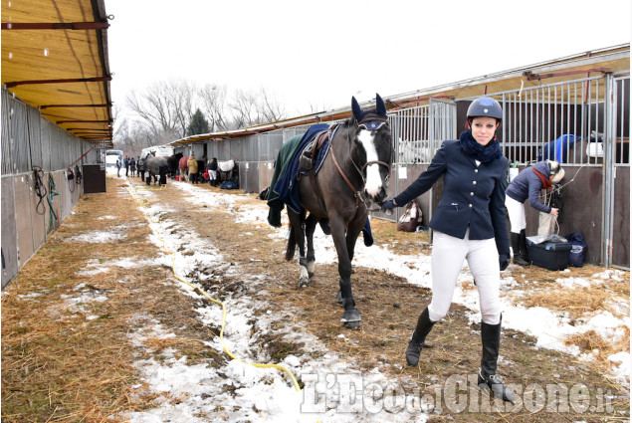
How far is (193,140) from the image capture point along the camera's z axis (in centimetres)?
3428

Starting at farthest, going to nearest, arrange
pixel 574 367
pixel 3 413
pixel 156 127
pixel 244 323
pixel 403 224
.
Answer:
pixel 156 127 > pixel 403 224 > pixel 244 323 > pixel 574 367 > pixel 3 413

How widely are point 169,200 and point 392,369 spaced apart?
15431 millimetres

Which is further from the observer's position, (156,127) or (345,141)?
(156,127)

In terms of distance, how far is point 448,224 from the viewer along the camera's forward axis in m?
2.91

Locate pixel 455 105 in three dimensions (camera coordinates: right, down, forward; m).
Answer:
(2.85, -2.16, 8.71)

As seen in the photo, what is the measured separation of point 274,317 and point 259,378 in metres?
1.17

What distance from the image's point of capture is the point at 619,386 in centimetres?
301

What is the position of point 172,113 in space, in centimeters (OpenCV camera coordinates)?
(-2411, -1641, 7169)

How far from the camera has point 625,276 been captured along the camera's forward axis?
547 centimetres

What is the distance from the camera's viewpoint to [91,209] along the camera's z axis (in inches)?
563

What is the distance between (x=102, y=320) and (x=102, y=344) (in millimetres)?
619

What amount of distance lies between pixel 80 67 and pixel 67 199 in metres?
8.38

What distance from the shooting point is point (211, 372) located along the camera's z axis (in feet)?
10.7

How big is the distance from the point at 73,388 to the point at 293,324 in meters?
1.90

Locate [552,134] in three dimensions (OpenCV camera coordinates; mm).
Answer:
(4947, -1600, 8898)

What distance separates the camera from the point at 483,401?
2828 millimetres

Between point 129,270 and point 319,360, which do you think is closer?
point 319,360

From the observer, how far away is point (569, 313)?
4.31 meters

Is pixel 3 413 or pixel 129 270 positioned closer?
pixel 3 413

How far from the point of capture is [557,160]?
6.59 meters

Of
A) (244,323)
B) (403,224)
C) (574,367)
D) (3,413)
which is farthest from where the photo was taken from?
(403,224)

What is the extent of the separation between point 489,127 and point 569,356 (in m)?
2.08
